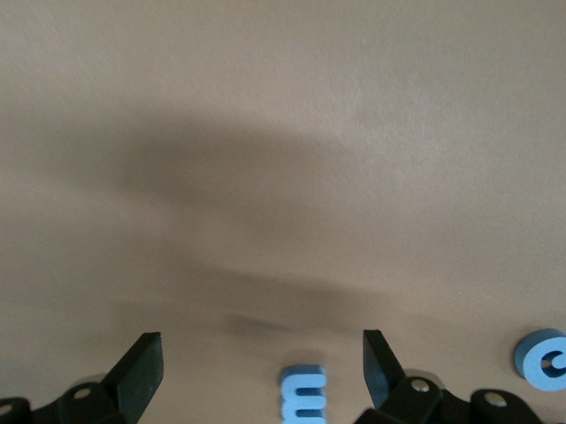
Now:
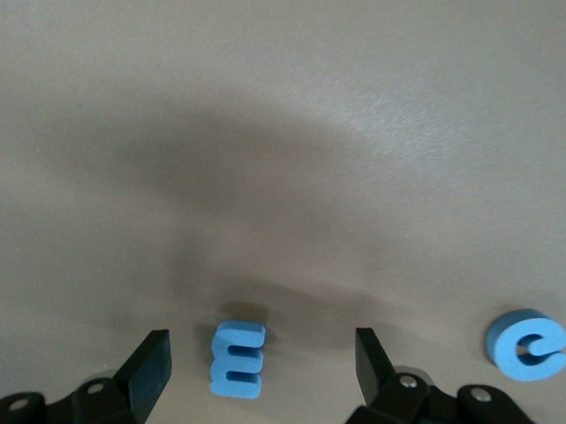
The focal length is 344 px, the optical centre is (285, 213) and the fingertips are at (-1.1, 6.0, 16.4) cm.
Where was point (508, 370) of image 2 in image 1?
[536, 382]
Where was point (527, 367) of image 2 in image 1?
[552, 378]
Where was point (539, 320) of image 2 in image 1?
[560, 338]
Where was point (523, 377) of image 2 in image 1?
[550, 388]
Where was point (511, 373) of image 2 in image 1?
[539, 384]
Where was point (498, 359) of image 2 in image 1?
[526, 374]
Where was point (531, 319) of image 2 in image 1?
[552, 338]
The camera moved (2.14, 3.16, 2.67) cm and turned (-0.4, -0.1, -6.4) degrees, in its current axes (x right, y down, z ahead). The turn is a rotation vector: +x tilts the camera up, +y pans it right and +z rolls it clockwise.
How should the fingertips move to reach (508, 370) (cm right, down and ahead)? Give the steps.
Same point in image 1: (536, 382)
Lens distortion: small
Without the rotation = (536, 382) rotated by (0.4, 0.1, 6.4) degrees = (516, 406)
Parallax in y = 406 - 370 = 36 px
Pixels from centre = 406 - 213 = 193 px
Depth = (focal length × move down - pixels from centre × move ahead) / parallax = (344 × 3.16 - 193 × 2.67) / 36 = (1087.04 - 515.31) / 36 = 571.73 / 36 = 15.9 cm
Right of the camera ≈ 10.5 cm
Down from the camera ≈ 7.4 cm
From the fingertips = (right, down, depth) - fingertips = (10.5, 7.4, 15.9) - (-1.1, 6.0, 16.4) = (11.6, 1.4, -0.5) cm
Between the fingers? no
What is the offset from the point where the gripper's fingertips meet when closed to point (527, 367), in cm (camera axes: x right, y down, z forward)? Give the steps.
Same point in image 1: (552, 378)
Lens distortion: small
Without the rotation = (552, 378) rotated by (0.4, 0.1, 6.4) degrees = (532, 404)
Parallax in y = 404 - 367 = 37 px
Pixels from centre = 404 - 213 = 191 px
Depth = (focal length × move down - pixels from centre × move ahead) / parallax = (344 × 3.16 - 191 × 2.67) / 37 = (1087.04 - 509.97) / 37 = 577.07 / 37 = 15.6 cm
Right of the camera ≈ 11.1 cm
Down from the camera ≈ 7.1 cm
From the fingertips = (right, down, depth) - fingertips = (11.1, 7.1, 15.6) - (-1.1, 6.0, 16.4) = (12.2, 1.1, -0.8) cm
Between the fingers? no
